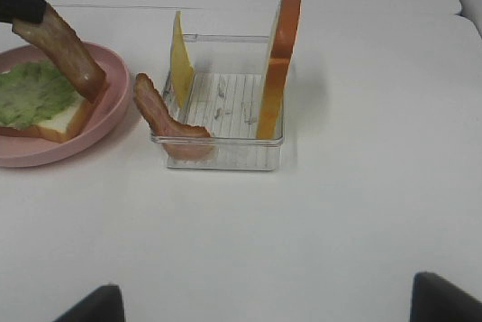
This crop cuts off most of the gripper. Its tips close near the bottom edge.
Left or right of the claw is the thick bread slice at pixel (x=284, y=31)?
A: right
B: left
A
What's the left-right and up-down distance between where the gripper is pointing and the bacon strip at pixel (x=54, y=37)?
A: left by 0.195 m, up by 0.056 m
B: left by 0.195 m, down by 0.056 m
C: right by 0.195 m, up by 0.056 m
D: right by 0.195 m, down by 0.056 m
A
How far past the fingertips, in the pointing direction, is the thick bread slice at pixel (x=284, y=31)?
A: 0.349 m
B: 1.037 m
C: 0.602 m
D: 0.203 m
A
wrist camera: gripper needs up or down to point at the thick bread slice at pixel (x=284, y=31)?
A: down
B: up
B
